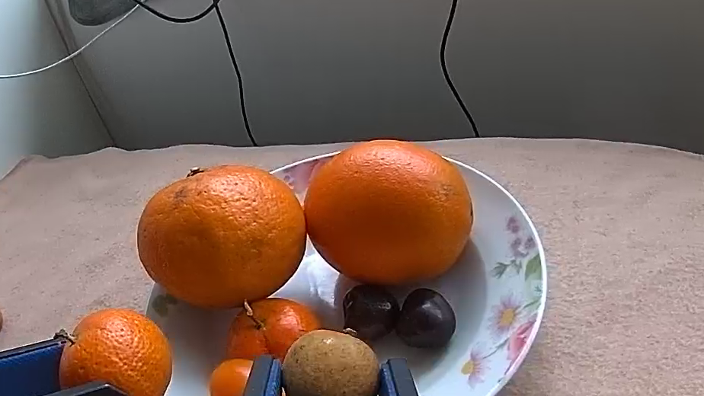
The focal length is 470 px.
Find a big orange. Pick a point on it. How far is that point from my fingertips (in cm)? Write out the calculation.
Where the fingertips would meet: at (328, 382), depth ≈ 12.9 cm
Big orange: at (387, 206), depth ≈ 17.8 cm
Ahead = object depth - fingertip depth = 17.8 - 12.9 = 4.9 cm
Right of the fingertips ≈ 2.3 cm
Down from the fingertips ≈ -5.4 cm
Total distance = sqrt(ahead^2 + right^2 + down^2) = sqrt(4.9^2 + 2.3^2 + (-5.4)^2) = 7.6 cm
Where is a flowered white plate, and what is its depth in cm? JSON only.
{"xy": [493, 289], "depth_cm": 18.2}
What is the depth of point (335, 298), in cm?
22.0
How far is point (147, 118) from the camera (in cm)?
56.6
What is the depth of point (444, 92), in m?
0.407
